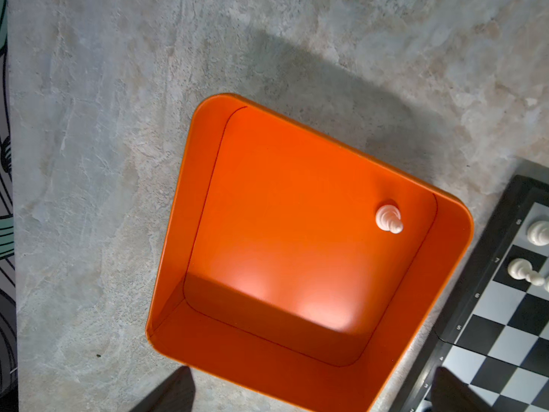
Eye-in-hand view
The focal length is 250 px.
- TCP to the orange tray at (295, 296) along tool axis: 126 mm
- TCP to the white pawn at (521, 271) along tool axis: 100 mm
- the orange tray lateral side vs the fingertips: Left
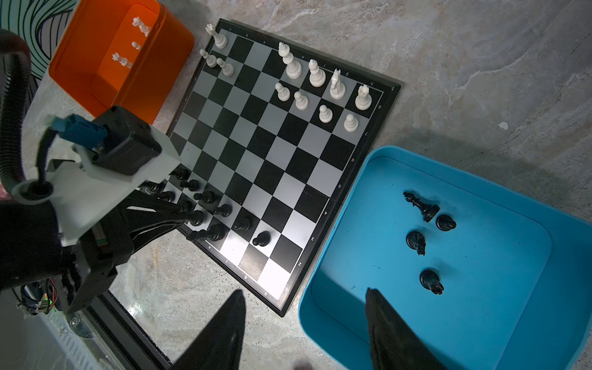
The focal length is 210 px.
- TCP to the board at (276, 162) along tool axis: 183 mm
- TCP to the pawn at (301, 99) along tool axis: 198 mm
- the board lateral side vs the fingertips: Left
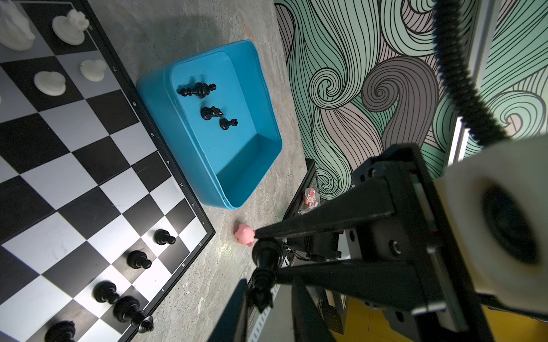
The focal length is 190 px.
- TCP to the board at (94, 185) along tool axis: 91 mm
- the board lateral side vs the fingertips: Left
